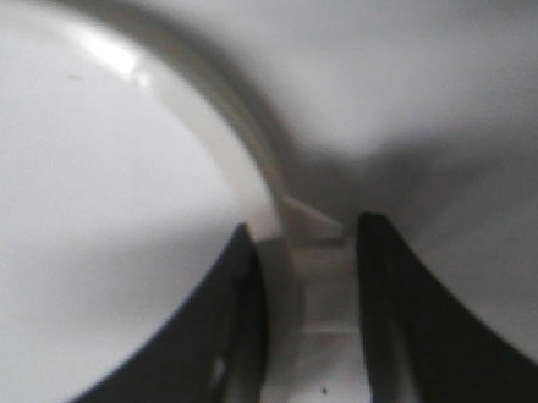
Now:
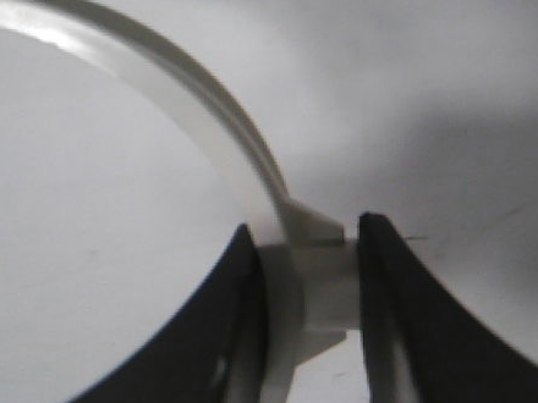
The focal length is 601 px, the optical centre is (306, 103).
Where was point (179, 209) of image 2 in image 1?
out of view
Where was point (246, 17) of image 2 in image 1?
out of view
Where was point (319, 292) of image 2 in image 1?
moved
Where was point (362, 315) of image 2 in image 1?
on the gripper
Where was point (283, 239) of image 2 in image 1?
moved
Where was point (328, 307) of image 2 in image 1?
moved
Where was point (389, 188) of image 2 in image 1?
out of view
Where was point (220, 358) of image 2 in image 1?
on the gripper
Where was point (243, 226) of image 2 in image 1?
on the gripper
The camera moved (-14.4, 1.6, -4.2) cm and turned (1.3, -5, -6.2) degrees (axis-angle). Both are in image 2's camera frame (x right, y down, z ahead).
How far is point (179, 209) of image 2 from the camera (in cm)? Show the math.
In image 1: out of view, so can't triangulate
Depth ≈ 20.2 cm
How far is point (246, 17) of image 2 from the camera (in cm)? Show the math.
In image 1: out of view, so can't triangulate
Depth ≈ 18.8 cm
